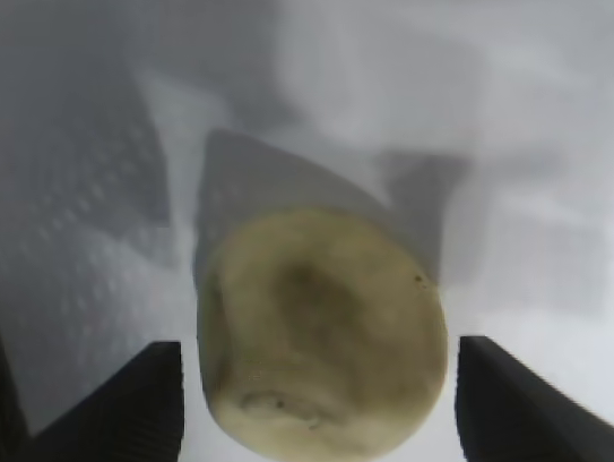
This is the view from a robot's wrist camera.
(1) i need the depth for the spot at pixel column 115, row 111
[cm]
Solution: Roughly 16.4 cm.
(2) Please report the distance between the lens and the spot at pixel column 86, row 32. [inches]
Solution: 6.3 in or so.
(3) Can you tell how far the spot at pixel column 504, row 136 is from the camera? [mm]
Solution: Approximately 144 mm.
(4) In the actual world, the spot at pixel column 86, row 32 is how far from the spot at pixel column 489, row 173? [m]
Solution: ~0.114 m
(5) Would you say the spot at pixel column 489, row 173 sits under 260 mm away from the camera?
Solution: yes
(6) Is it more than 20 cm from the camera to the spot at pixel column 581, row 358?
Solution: no
